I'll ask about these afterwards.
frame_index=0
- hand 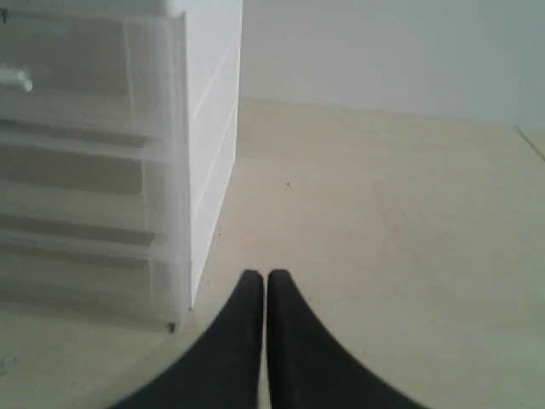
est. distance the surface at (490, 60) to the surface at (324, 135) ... 0.259 meters
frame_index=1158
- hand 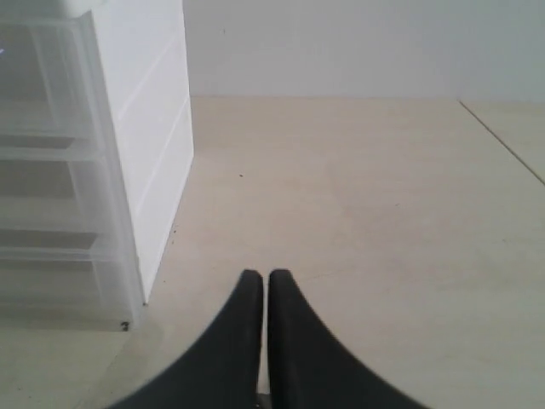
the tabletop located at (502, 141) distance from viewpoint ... 0.554 meters
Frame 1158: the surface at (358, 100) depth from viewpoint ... 0.653 meters
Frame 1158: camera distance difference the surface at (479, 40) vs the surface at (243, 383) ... 0.552 meters
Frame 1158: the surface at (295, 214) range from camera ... 0.411 meters
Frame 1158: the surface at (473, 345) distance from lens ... 0.291 meters
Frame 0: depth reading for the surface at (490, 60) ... 0.593 meters
